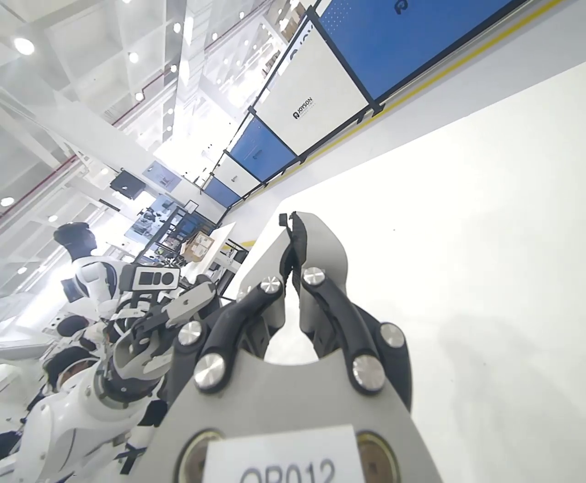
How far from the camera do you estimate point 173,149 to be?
5.394 m

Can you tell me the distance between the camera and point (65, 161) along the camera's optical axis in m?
4.430

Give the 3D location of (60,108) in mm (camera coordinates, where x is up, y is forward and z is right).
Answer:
(2191, 3610, -4235)

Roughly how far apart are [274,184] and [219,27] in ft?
14.011

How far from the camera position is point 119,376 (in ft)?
0.690

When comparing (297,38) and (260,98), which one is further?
(260,98)

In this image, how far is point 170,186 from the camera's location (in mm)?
4670

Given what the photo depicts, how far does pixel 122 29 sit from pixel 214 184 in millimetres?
3086

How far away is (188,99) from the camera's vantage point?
5.227m

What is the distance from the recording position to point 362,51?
186.5 cm

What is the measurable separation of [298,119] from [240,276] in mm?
2639

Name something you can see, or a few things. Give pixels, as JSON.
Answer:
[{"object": "white label", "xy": [281, 453]}]

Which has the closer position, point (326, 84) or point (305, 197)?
point (305, 197)

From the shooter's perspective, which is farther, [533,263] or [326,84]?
[326,84]

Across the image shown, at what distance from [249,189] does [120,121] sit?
11.373 feet

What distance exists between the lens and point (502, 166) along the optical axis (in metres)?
0.246

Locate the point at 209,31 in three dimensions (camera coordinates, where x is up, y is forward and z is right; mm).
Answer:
(4530, 4654, -1964)

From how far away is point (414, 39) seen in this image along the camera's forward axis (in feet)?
5.442
